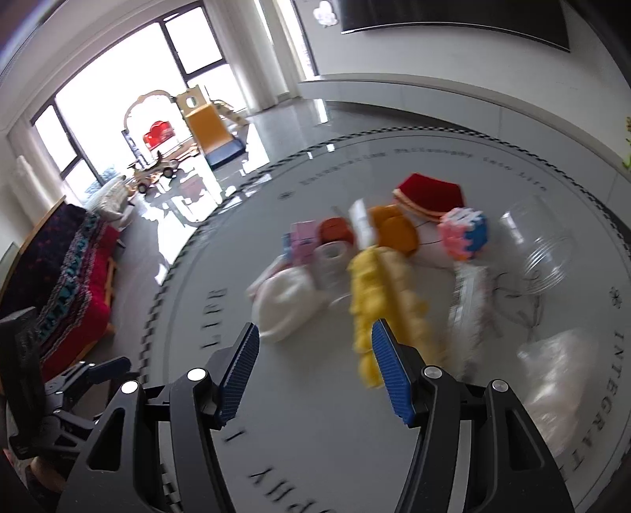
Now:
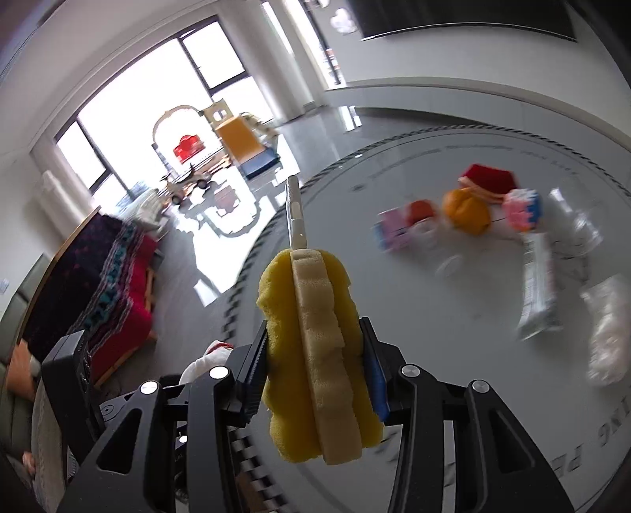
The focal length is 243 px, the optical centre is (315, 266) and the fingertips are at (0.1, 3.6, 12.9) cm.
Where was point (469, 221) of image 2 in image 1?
[389, 245]
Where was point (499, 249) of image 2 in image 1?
[424, 280]
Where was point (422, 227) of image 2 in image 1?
[329, 251]
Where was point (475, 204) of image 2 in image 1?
[400, 225]
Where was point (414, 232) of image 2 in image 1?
[319, 254]
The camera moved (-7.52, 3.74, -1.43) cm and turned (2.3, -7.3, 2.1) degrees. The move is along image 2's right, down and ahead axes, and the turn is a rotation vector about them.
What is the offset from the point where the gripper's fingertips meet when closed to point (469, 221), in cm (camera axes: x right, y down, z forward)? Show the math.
Same point in image 1: (389, 245)
Lens distortion: too large to triangulate
Depth ≈ 22.5 cm
Right of the camera ≈ 17.0 cm
Down from the camera ≈ -4.9 cm
From the fingertips = (right, down, depth) - fingertips = (17.0, -4.9, 22.5) - (0.1, 3.6, 12.9) = (16.9, -8.5, 9.6) cm
Between the fingers? no
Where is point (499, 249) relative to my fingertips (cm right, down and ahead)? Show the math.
Same point in image 1: (424, 280)
Lens distortion: too large to triangulate
Depth ≈ 22.0 cm
Right of the camera ≈ 21.2 cm
Down from the camera ≈ -2.0 cm
From the fingertips = (right, down, depth) - fingertips = (21.2, -2.0, 22.0) - (0.1, 3.6, 12.9) = (21.1, -5.6, 9.1) cm
Between the fingers? no
